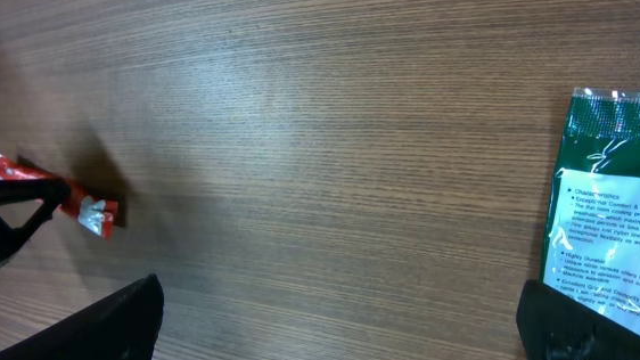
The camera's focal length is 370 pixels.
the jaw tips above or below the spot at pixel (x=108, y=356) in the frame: above
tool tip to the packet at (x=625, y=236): 176 millimetres
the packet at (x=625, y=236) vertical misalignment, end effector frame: 43 millimetres down
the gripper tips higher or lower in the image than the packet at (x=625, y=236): lower
